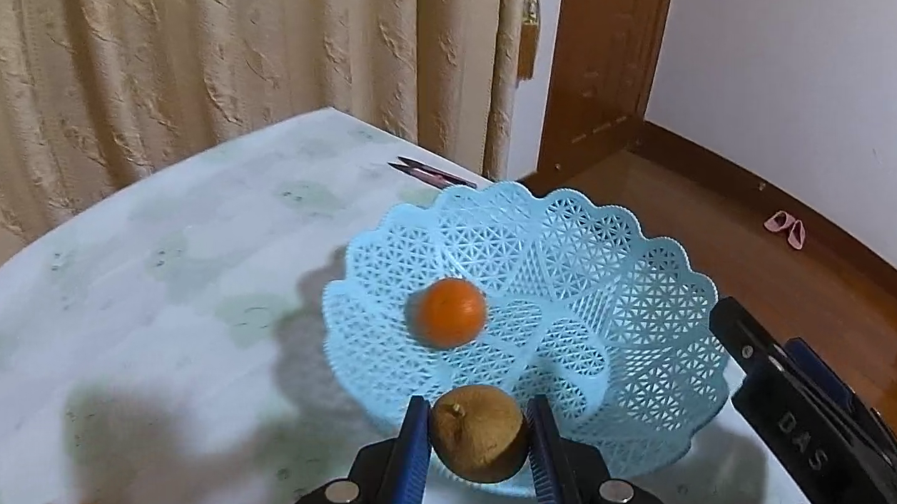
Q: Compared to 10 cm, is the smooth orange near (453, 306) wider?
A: No
